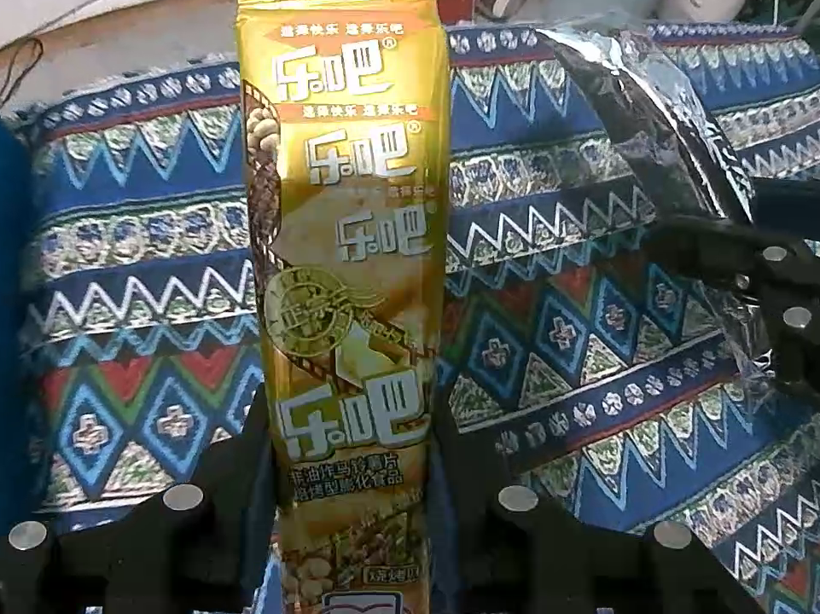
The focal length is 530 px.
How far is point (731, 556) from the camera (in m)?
0.177
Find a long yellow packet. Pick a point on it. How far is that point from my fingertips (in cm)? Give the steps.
Where the fingertips would meet: pixel (345, 400), depth ≈ 13.1 cm
Long yellow packet: pixel (341, 49), depth ≈ 9.1 cm
Ahead = object depth - fingertip depth = 9.1 - 13.1 = -4.0 cm
Right of the fingertips ≈ -0.1 cm
Down from the fingertips ≈ -7.4 cm
Total distance = √(ahead² + right² + down²) = √((-4.0)² + (-0.1)² + (-7.4)²) = 8.4 cm
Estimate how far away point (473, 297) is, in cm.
23.8
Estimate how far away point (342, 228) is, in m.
0.093
